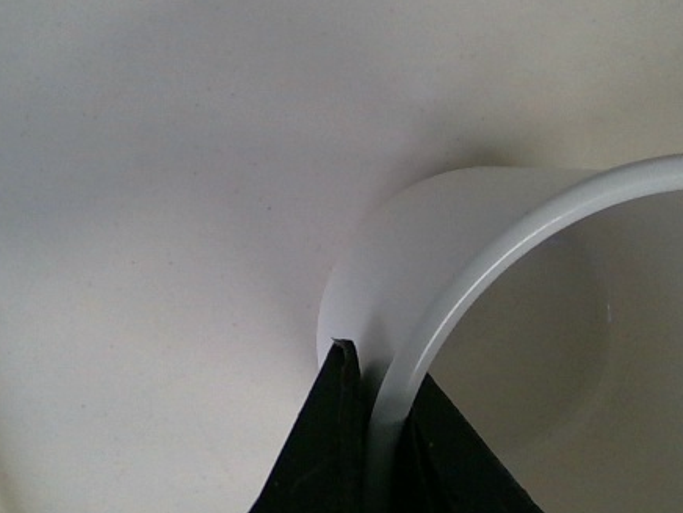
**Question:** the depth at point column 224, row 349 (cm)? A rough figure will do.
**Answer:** 17 centimetres.

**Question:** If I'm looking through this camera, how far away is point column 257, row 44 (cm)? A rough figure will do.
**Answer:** 16 centimetres.

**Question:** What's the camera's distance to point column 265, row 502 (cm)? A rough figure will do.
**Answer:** 7 centimetres.

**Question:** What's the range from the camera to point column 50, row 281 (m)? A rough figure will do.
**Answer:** 0.16 metres.

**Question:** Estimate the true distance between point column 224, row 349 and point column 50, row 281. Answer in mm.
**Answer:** 49 millimetres.

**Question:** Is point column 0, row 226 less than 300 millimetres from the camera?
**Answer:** Yes.

